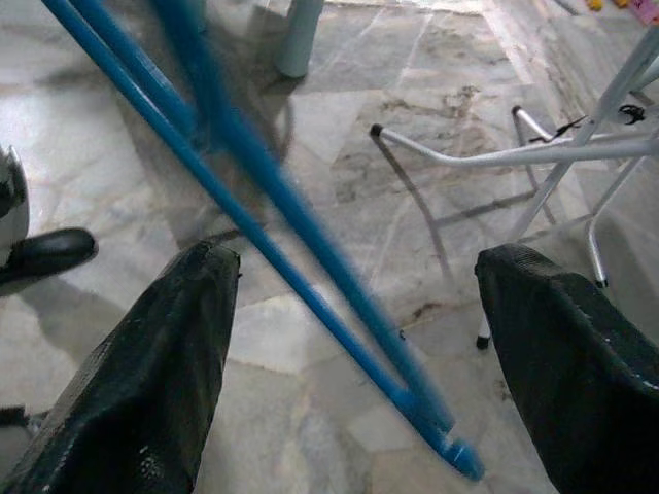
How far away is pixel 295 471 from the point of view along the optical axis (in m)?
0.717

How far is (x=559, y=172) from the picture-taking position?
75.7 cm

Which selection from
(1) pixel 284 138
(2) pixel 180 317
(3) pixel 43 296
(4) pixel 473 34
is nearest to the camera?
(2) pixel 180 317

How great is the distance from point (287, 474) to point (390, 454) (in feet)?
0.665

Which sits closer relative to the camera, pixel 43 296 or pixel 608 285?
pixel 43 296

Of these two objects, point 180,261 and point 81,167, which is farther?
point 81,167

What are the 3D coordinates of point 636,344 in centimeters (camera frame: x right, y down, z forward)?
(4.5, 1.5, 6.1)

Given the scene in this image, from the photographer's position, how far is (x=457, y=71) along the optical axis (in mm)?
1241

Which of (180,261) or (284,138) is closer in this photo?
(180,261)

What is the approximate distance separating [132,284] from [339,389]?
1.384ft

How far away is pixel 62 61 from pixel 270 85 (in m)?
0.422

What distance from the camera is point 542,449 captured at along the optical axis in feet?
0.248

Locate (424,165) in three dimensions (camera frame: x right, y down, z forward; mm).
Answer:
(243, -196, 1062)

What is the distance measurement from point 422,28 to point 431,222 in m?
0.646

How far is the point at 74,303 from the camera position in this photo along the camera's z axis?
68.1cm

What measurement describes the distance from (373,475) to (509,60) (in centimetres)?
129.0

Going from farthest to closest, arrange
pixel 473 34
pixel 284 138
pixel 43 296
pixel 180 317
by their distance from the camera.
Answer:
1. pixel 473 34
2. pixel 284 138
3. pixel 43 296
4. pixel 180 317

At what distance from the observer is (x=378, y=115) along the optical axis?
1.063 meters

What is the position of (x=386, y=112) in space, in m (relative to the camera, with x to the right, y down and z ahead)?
(0.148, -0.334, 1.076)

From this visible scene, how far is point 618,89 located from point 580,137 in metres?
0.089

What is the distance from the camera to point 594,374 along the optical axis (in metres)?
0.061

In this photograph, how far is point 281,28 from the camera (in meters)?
1.051

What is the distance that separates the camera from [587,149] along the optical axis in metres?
0.688
